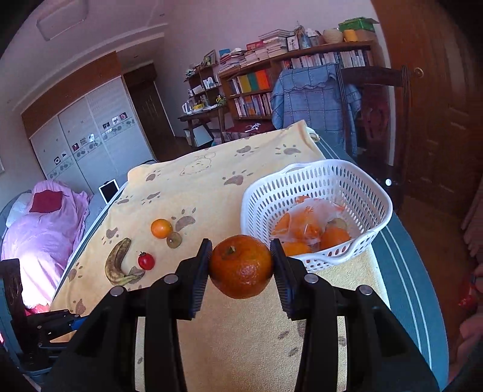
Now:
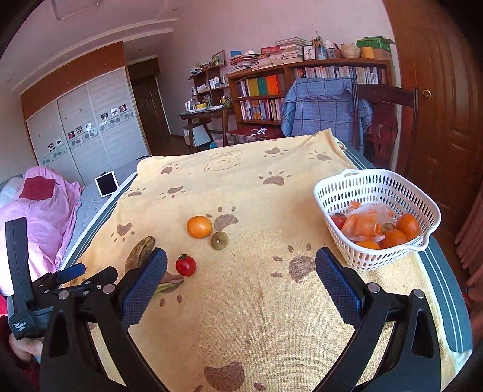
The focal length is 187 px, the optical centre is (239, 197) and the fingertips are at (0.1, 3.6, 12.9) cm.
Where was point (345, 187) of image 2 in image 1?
[289, 183]
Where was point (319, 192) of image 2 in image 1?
[255, 192]
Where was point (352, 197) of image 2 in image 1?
[299, 193]
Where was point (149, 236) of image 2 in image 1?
[125, 238]
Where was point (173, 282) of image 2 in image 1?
[136, 275]
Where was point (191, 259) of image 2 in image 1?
[149, 256]
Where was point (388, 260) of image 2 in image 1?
[318, 264]
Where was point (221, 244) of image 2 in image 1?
[174, 243]
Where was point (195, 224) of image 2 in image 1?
[156, 226]
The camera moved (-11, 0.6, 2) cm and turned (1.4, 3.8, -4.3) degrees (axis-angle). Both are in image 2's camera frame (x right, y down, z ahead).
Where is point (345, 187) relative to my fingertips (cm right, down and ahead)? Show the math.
In image 1: (289, 183)
Lens distortion: too large to triangulate
Depth by eye ~ 26.6 cm
Right of the camera ~ 17.1 cm
Down from the camera ~ -1.6 cm
Offset = (right, down, depth) - fingertips = (17.1, -1.6, 26.6) - (0.1, 3.6, 12.9) = (17.0, -5.2, 13.7) cm
Would the fingertips close on that exact spot? no
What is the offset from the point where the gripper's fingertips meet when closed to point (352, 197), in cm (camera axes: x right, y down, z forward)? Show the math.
In image 1: (299, 193)
Lens distortion: too large to triangulate
Depth by eye ~ 26.9 cm
Right of the camera ~ 18.7 cm
Down from the camera ~ 0.0 cm
Offset = (right, down, depth) - fingertips = (18.7, 0.0, 26.9) - (0.1, 3.6, 12.9) = (18.6, -3.6, 14.0) cm
Would the fingertips close on that exact spot? no
